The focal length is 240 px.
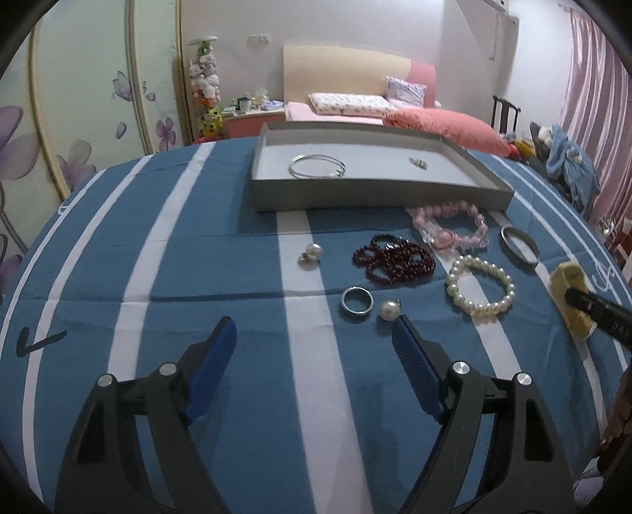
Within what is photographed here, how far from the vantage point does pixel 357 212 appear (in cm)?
23.1

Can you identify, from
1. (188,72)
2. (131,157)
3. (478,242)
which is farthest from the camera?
(188,72)

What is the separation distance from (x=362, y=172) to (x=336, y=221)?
0.114m

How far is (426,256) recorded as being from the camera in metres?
0.189

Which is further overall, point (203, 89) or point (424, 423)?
point (203, 89)

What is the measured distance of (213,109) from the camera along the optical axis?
1.623m

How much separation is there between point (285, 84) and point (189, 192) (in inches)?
79.39

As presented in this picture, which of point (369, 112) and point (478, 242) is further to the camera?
point (369, 112)

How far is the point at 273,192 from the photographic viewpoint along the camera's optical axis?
0.210m

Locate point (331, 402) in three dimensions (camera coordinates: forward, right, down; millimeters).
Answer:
(115, 9, 78)

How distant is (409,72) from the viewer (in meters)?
1.685

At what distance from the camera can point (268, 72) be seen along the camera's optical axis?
1632 millimetres

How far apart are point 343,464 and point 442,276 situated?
0.509 feet

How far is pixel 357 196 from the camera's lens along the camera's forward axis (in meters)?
0.223

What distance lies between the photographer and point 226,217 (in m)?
0.220

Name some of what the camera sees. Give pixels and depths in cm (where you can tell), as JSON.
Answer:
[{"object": "ring", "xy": [356, 303]}, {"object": "grey tray", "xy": [379, 195], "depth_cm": 22.4}]

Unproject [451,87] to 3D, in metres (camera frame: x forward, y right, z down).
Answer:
(1.843, 1.480, -1.854)

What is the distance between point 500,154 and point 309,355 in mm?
1631
